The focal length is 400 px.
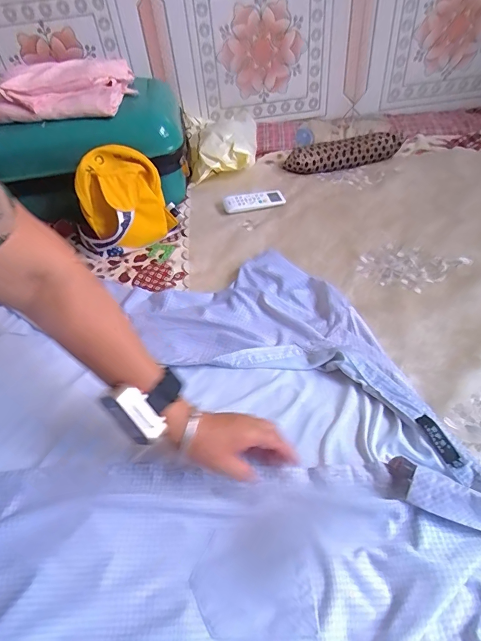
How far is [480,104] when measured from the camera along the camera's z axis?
116.2 cm

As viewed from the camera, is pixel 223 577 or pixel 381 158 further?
pixel 381 158

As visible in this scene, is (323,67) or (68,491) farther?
(323,67)

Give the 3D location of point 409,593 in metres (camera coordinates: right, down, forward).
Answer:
(0.154, 0.249, 0.362)

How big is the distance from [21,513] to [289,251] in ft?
1.894

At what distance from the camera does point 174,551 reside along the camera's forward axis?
0.401 meters

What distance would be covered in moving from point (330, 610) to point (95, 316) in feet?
1.142

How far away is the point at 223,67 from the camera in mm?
987

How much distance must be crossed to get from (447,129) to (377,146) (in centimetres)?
27.5

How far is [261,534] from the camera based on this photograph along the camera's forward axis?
0.407m

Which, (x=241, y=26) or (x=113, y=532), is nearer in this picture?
(x=113, y=532)

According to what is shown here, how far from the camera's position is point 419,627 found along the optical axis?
345 millimetres

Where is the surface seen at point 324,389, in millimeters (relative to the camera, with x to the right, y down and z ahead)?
(113, 93, 535)

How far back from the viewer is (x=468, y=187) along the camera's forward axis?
0.850 metres

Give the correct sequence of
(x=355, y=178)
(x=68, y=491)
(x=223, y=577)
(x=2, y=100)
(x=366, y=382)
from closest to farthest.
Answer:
(x=223, y=577) → (x=68, y=491) → (x=366, y=382) → (x=2, y=100) → (x=355, y=178)

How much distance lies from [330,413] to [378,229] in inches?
17.30

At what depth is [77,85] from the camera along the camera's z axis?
0.739 m

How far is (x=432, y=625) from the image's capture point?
360 millimetres

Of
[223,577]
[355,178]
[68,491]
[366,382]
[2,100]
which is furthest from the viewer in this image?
[355,178]

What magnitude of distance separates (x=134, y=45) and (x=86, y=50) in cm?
11.1

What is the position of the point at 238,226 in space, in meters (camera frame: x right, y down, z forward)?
(-0.004, -0.196, 0.825)

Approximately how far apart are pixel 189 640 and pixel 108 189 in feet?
2.122

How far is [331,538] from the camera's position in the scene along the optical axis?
1.325 ft
